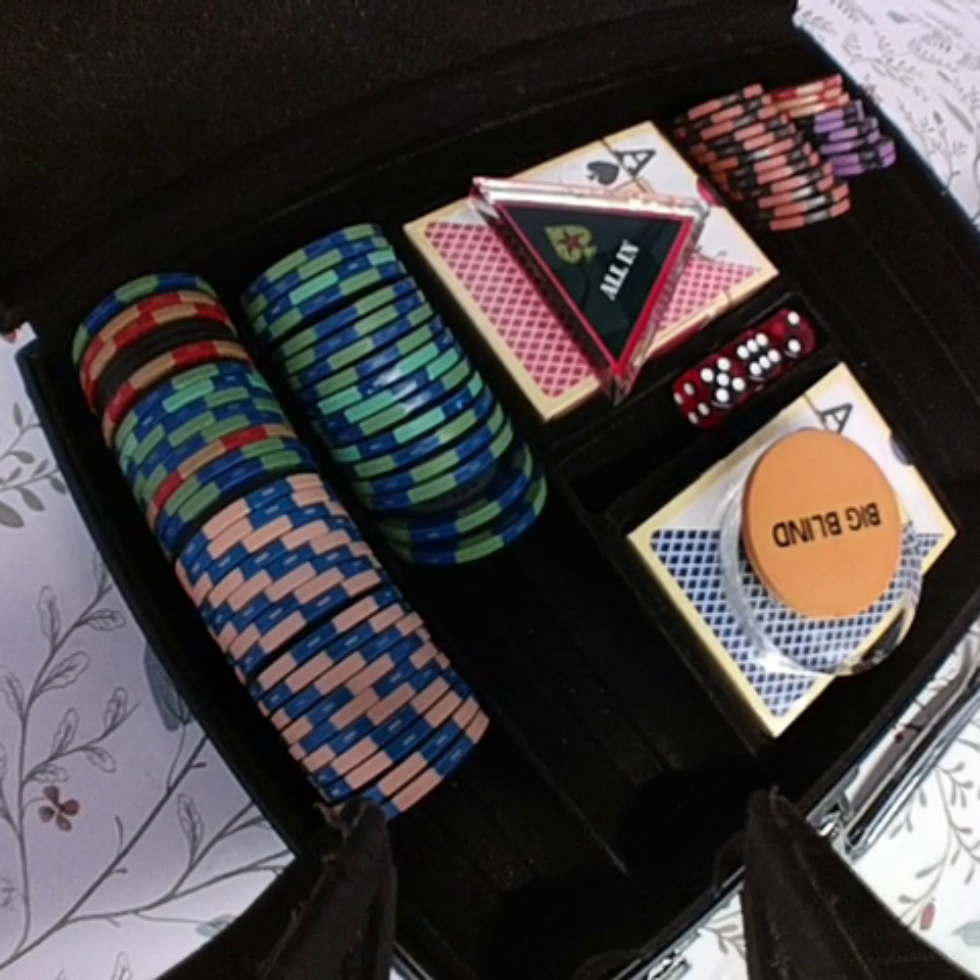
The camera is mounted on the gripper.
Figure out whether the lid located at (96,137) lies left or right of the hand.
Left
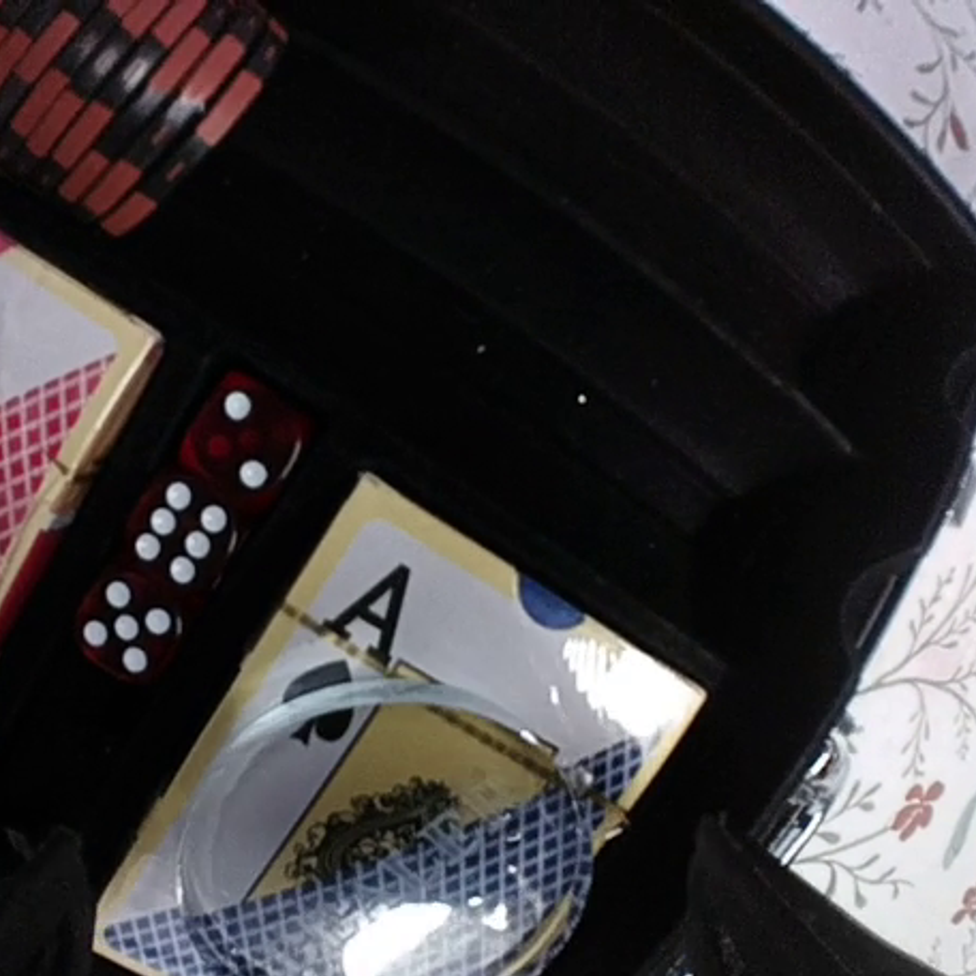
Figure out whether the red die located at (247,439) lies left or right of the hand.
Left
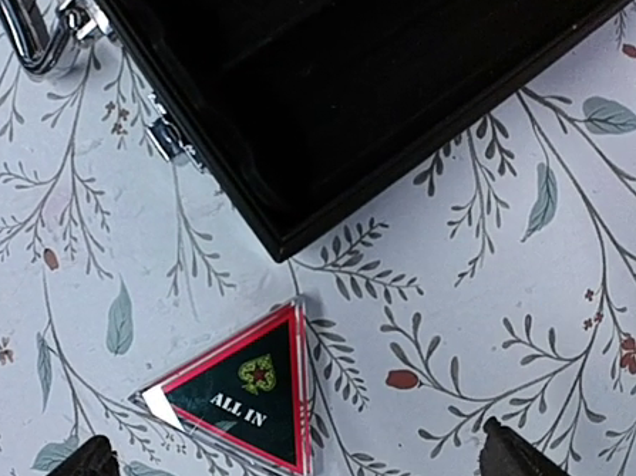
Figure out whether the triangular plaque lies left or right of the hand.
Left
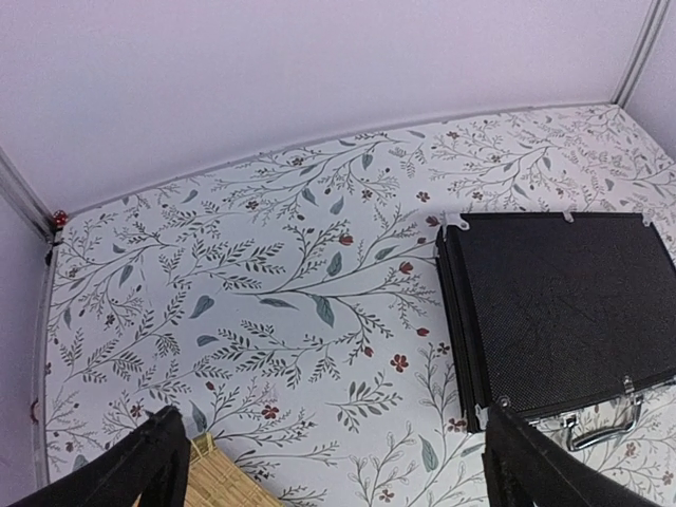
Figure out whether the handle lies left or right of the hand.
Right
